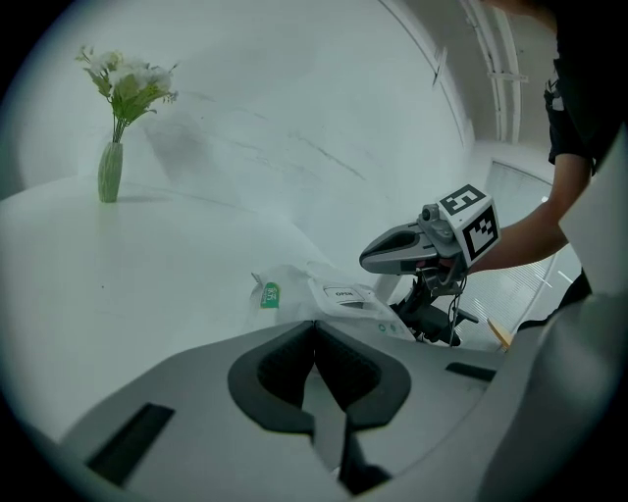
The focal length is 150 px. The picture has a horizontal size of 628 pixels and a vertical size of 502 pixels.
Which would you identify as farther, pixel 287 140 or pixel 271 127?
pixel 287 140

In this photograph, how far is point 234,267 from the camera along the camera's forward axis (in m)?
0.226

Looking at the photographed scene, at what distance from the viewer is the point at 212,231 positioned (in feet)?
0.937

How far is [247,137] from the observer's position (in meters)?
0.421

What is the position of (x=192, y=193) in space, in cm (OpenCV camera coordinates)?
(-42.7, -19.9, 41.1)

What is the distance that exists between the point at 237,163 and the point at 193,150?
160 mm

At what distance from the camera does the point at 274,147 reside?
0.481 m

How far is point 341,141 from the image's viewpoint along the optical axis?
1.935 feet

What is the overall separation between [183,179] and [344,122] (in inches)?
27.40

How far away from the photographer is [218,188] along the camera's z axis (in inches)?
17.79

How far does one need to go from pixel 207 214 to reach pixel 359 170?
28.26 inches

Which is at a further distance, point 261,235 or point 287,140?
point 287,140

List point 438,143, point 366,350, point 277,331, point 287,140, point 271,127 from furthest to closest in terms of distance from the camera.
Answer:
point 438,143 > point 287,140 > point 271,127 > point 277,331 > point 366,350

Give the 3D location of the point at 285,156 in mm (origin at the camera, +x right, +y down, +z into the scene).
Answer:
(-119, -369, 516)

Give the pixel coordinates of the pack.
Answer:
(339,297)

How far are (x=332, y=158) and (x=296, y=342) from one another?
716mm

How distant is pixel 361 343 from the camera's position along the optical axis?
0.070 metres

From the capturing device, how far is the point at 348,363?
0.231 feet
